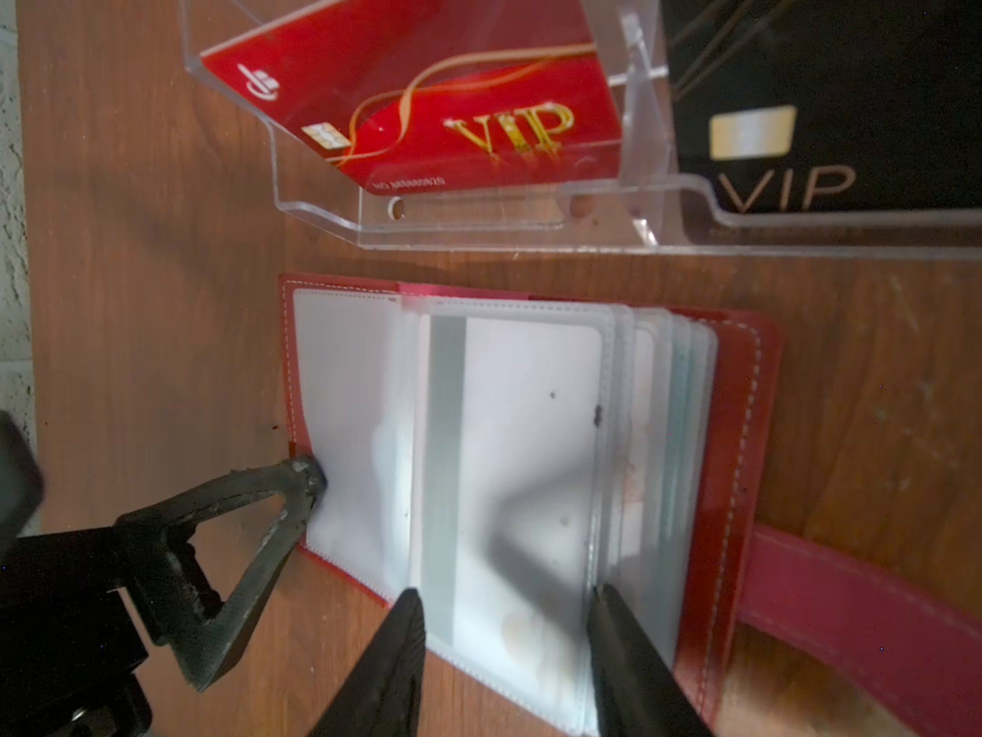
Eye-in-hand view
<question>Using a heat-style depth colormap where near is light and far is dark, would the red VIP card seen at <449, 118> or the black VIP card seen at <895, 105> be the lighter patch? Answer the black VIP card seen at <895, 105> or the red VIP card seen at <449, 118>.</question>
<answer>The black VIP card.</answer>
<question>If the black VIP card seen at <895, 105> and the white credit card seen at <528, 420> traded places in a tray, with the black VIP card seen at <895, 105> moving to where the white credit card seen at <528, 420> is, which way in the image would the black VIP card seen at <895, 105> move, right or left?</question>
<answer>Left.</answer>
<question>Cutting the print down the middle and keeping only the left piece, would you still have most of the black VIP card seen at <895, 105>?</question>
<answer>No.</answer>
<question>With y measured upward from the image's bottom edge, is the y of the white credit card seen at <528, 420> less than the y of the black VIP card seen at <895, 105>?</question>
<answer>Yes.</answer>
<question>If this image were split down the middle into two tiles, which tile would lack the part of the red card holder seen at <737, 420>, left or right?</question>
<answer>Left.</answer>
